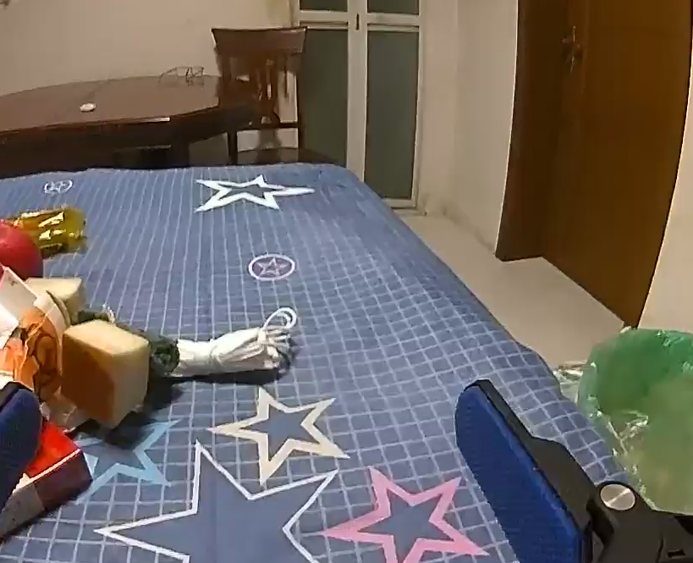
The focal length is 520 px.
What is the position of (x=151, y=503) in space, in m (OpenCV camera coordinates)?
(-0.090, 0.111, 0.225)

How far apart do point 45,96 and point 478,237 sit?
2.06 metres

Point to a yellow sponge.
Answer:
(103, 369)

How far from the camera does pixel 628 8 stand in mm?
1551

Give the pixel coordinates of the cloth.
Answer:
(250, 549)

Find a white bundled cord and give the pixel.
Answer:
(241, 350)

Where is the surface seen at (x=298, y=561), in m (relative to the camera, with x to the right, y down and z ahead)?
(-0.016, 0.126, 0.208)

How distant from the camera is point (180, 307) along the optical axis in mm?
408

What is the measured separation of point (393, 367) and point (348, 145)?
2.42 meters

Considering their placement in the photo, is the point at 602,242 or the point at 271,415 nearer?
the point at 271,415

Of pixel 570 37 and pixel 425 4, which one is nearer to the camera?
pixel 570 37

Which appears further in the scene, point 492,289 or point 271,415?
point 492,289

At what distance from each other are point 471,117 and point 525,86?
0.48 meters

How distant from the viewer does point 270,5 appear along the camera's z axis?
2.13 metres

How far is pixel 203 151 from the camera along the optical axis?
89.88 inches

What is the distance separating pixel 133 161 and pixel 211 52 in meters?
1.22

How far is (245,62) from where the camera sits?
2134 millimetres

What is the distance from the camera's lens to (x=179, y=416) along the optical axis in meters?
0.28

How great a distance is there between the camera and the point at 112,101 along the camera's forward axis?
54.69 inches

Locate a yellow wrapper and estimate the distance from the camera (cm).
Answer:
(55, 225), 46.4 cm

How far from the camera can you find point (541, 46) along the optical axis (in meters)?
1.94
